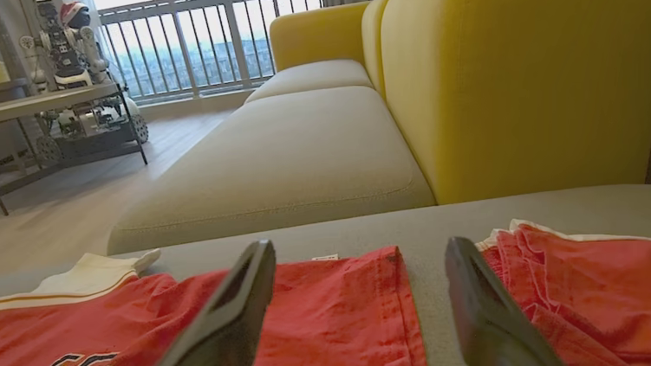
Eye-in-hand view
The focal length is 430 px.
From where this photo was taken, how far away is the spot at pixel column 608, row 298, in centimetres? 25.2 centimeters
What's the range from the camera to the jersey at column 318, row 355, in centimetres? 27.6 centimeters
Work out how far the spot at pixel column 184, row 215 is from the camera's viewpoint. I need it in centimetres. 71.6 centimeters
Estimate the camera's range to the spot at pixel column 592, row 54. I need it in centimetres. 54.9 centimeters
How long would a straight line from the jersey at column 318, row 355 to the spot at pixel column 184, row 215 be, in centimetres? 49.8 centimeters
